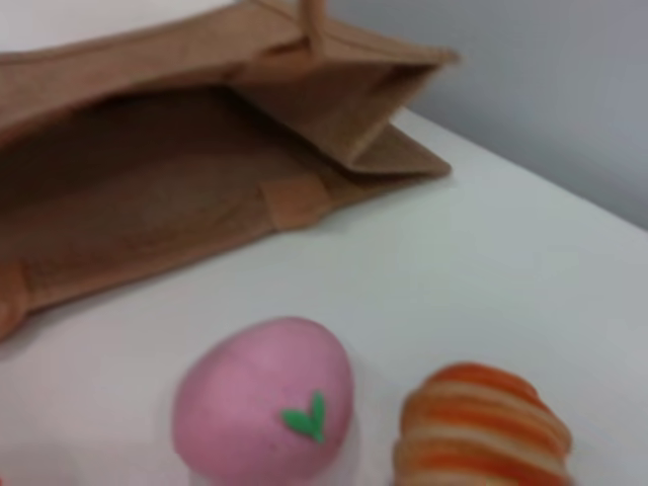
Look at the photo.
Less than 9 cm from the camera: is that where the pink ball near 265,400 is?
No.
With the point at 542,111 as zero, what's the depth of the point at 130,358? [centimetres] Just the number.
-14.5
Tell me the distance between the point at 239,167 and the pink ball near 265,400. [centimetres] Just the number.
19.2
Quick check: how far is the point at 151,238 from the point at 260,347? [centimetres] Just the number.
12.6
